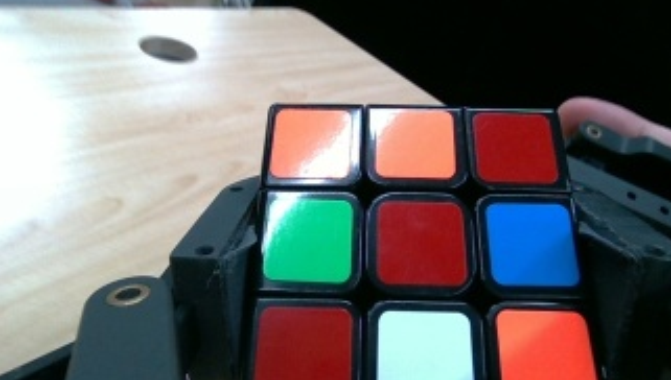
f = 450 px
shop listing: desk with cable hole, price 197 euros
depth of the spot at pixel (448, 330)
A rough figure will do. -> 0.08 m from the camera.
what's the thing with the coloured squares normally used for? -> solving as a puzzle
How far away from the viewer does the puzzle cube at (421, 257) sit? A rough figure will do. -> 0.09 m.
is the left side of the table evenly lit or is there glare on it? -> strong glare, overexposed
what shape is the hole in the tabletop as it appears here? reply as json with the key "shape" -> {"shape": "oval"}
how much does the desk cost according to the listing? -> 197 euros
